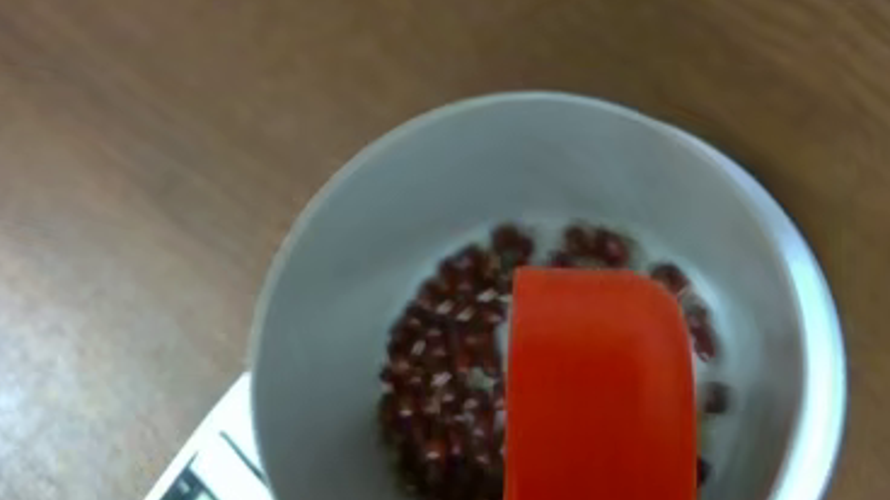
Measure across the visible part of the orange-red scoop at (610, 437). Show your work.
Actual size ~ 2.7 cm
Edge pixels: (507, 435), (695, 440)
Apparent size = sqrt((695 - 507)**2 + (440 - 435)**2) = 188 px
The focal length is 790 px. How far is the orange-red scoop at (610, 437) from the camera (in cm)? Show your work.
Depth = focal length * actual size / apparent size = 790 * 2.7 / 188 = 11.3 cm
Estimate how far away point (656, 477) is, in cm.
10.7
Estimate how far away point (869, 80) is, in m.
0.238
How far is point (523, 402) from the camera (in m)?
0.107
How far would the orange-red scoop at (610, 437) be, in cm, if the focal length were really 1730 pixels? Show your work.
Depth = focal length * actual size / apparent size = 1730 * 2.7 / 188 = 24.8 cm
